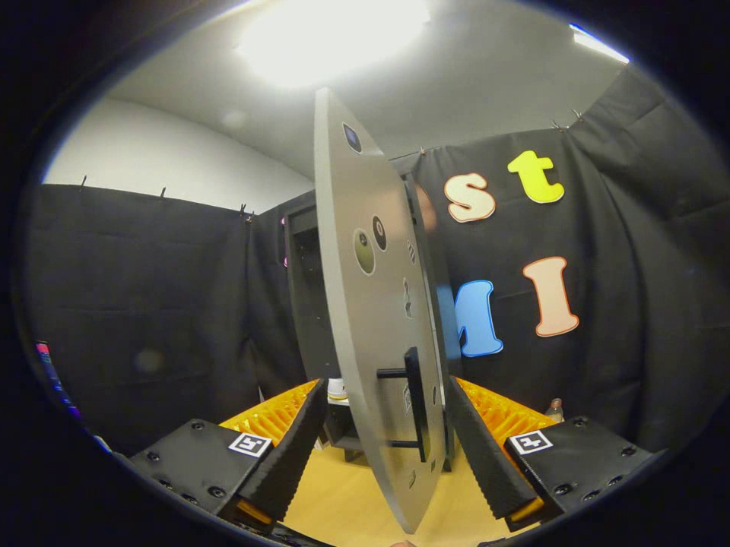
1. Is the spot at (273, 167) nearer the camera than the shoe cabinet at (306, 305) is? Reply YES or NO.
NO
2. depth of the spot at (492, 130)
Use cm. Number only.
152
3. Which would the camera see as farther away: the spot at (535, 212) or the spot at (273, 321)?
spot at (273, 321)
4. camera to the spot at (270, 277) distance pls
Use cm. Number only.
114
5. So how far away from us is the spot at (453, 248) in this picture? Use cm. Number only.
79
6. Quick check: how far is the shoe cabinet at (306, 305) from the spot at (273, 321)? Use cm. Number only.
55
7. The spot at (287, 187) — depth? Use cm. Number only.
212
